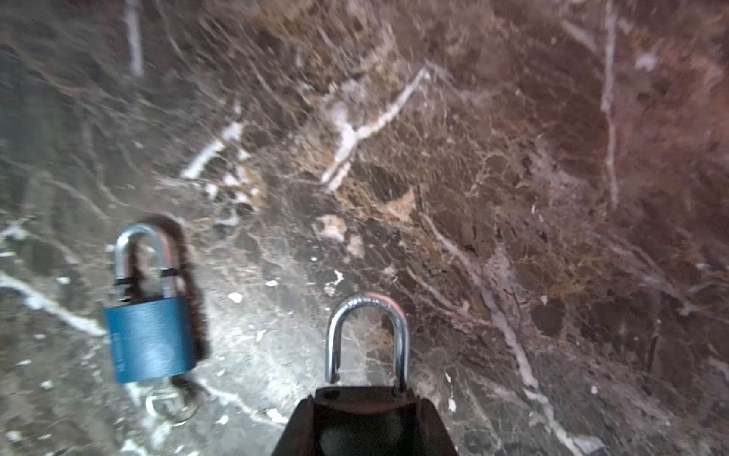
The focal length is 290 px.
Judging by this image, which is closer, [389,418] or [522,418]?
[389,418]

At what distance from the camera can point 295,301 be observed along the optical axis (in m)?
0.143

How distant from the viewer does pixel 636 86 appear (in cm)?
13.9

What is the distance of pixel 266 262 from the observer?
0.145 m

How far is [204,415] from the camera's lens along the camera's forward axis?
0.143m

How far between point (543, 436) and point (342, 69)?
0.631ft

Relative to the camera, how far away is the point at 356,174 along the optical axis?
144 mm

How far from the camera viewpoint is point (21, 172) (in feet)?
0.506

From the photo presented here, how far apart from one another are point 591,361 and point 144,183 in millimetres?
236

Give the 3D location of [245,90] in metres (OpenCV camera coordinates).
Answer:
(-0.059, -0.064, 0.149)

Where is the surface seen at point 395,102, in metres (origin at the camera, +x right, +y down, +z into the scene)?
(0.015, -0.056, 0.145)

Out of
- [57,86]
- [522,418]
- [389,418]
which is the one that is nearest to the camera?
[389,418]

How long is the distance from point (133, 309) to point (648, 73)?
25.9cm

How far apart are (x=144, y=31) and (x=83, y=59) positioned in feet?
0.116

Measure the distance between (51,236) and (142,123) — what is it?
0.247 feet

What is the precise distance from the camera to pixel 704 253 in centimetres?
13.4

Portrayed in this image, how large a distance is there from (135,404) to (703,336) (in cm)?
28.1

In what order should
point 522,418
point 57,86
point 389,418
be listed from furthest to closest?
point 57,86 → point 522,418 → point 389,418

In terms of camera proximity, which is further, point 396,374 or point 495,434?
point 495,434

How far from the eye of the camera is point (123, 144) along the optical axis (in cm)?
15.2

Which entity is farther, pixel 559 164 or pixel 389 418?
pixel 559 164

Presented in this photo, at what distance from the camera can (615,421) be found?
0.434ft

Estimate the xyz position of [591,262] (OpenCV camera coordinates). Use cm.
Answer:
(10.6, 1.6, 13.6)
